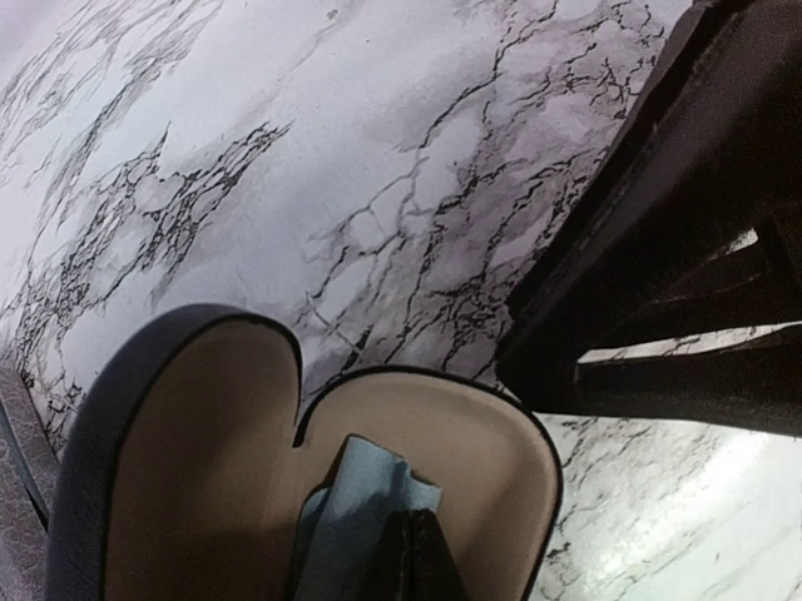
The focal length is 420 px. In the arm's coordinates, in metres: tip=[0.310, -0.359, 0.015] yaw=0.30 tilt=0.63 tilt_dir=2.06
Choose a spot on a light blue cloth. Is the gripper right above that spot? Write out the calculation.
Light blue cloth: at (343, 518)
Where the gripper would land: (416, 522)
Offset right in the image ≈ -0.014 m
Offset up in the image ≈ 0.005 m
Image right, in the arm's axes = (cos(yaw), sin(yaw)) = (cos(0.30), sin(0.30)) = (0.955, 0.296)
Image up, in the arm's axes = (-sin(yaw), cos(yaw)) = (-0.296, 0.955)
Move = offset right × image right + offset up × image up = -0.014 × (0.955, 0.296) + 0.005 × (-0.296, 0.955) = (-0.015, 0.001) m
Goal = tip + move = (0.310, -0.359) + (-0.015, 0.001) = (0.295, -0.358) m
Length of the move = √((-0.015)² + 0.001²) = 0.015 m
Lined up (within 0.02 m)? 0.015 < 0.02, so yes
